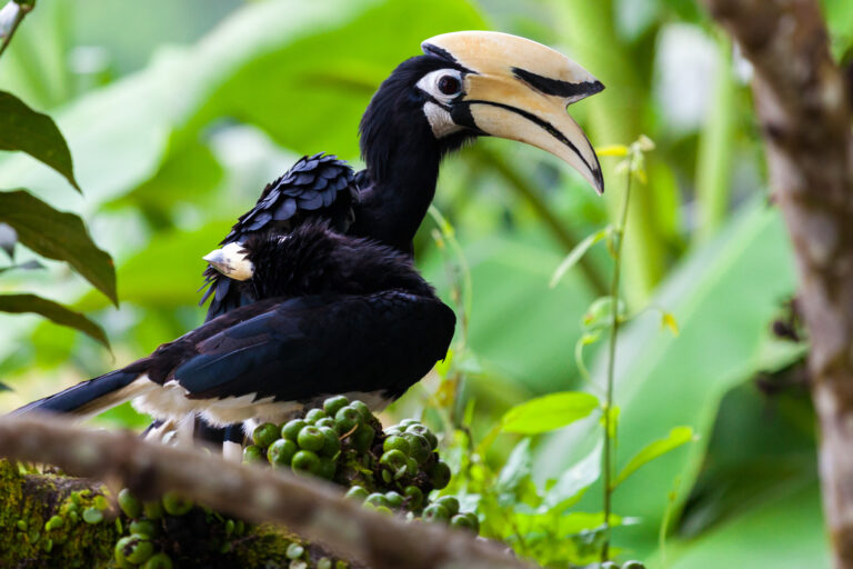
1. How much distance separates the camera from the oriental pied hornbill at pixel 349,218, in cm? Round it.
118 centimetres
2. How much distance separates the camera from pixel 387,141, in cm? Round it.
122 centimetres
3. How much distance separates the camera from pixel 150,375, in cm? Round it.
100 centimetres
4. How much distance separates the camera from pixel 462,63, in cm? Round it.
119 centimetres
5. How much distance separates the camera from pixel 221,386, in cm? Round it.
99 centimetres
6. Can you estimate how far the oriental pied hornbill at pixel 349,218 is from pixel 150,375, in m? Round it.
0.25 metres
